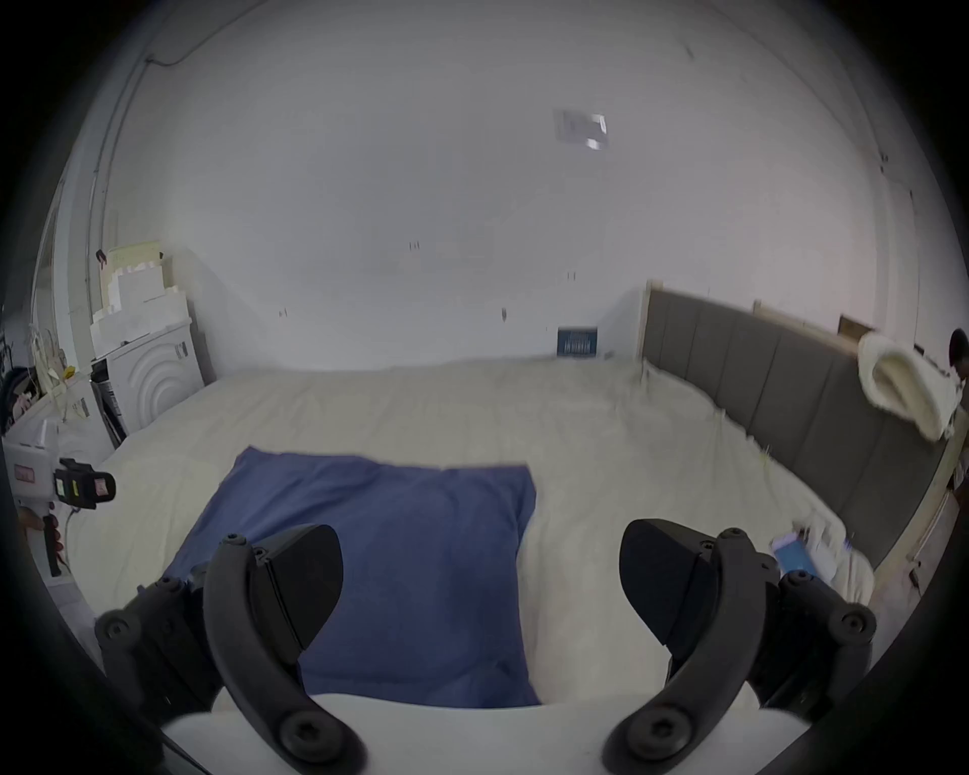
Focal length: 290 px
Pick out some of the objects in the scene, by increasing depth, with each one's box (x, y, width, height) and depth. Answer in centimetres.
- blue pillowcase: [166, 448, 372, 260]; 27.5 cm
- dark blue box: [557, 328, 41, 30]; 116.8 cm

